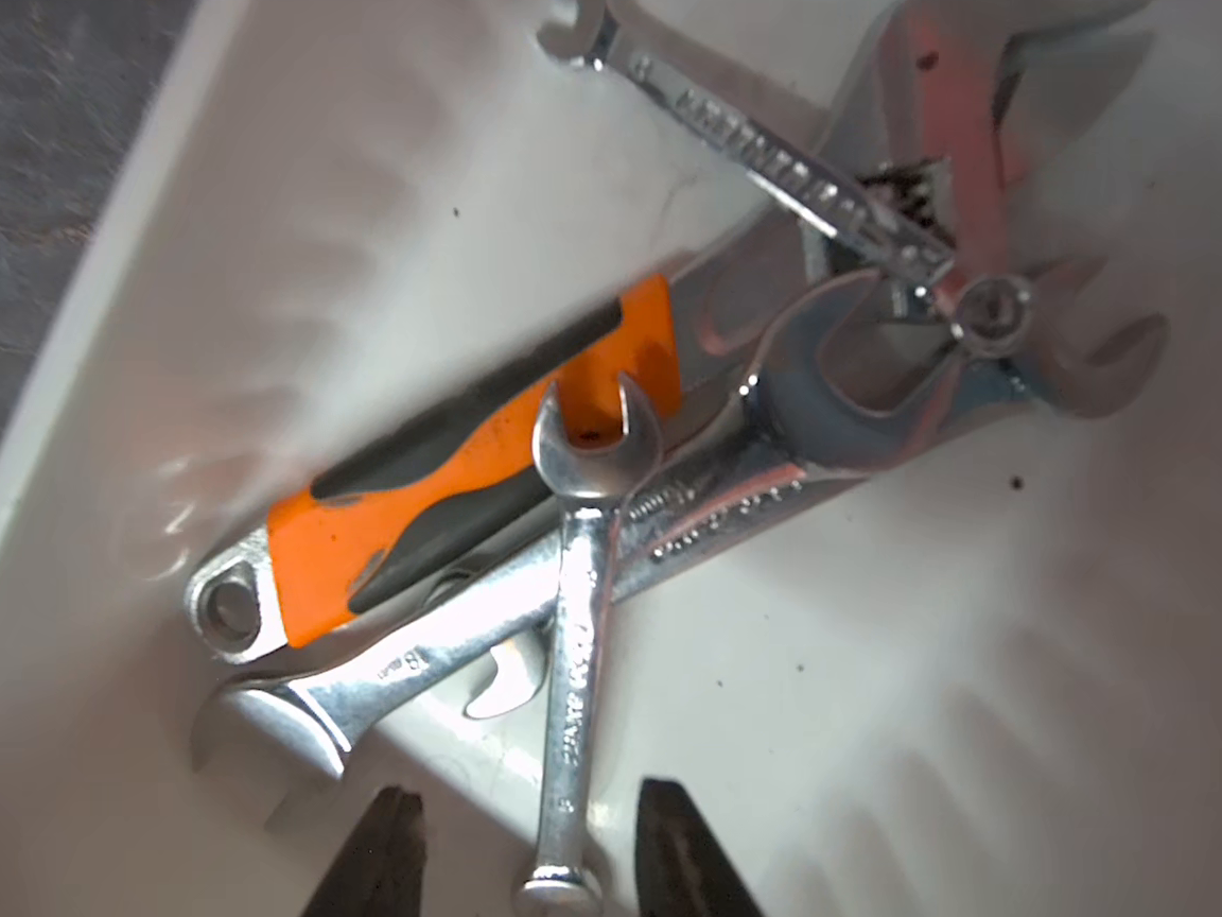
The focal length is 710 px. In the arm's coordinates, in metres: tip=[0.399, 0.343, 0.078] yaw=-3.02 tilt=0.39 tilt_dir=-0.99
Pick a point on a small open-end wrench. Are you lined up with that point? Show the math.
Small open-end wrench: at (577, 637)
Where the gripper would land: (568, 659)
Gap right in the image ≈ 0.002 m
Gap up in the image ≈ 0.006 m
Image right, in the arm's axes = (cos(yaw), sin(yaw)) = (cos(-3.02), sin(-3.02)) = (-0.993, -0.121)
Image up, in the arm's axes = (-sin(yaw), cos(yaw)) = (0.121, -0.993)
Move = gap right · image right + gap up · image up = 0.002 · (-0.993, -0.121) + 0.006 · (0.121, -0.993) = (-0.001, -0.006) m
Target = tip + move = (0.399, 0.343) + (-0.001, -0.006) = (0.398, 0.337) m
Length of the move = √((-0.001)² + (-0.006)²) = 0.006 m
Lined up (within 0.02 m)? 0.006 < 0.02, so yes
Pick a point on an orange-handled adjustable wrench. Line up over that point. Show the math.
Orange-handled adjustable wrench: at (429, 504)
Where the gripper would land: (568, 659)
Gap right in the image ≈ -0.027 m
Gap up in the image ≈ 0.031 m
Image right, in the arm's axes = (cos(yaw), sin(yaw)) = (cos(-3.02), sin(-3.02)) = (-0.993, -0.121)
Image up, in the arm's axes = (-sin(yaw), cos(yaw)) = (0.121, -0.993)
Move = gap right · image right + gap up · image up = -0.027 · (-0.993, -0.121) + 0.031 · (0.121, -0.993) = (0.031, -0.028) m
Target = tip + move = (0.399, 0.343) + (0.031, -0.028) = (0.430, 0.315) m
Length of the move = √(0.031² + (-0.028)²) = 0.042 m
Lined up already (within 0.02 m)? 0.042 ≥ 0.02, so no
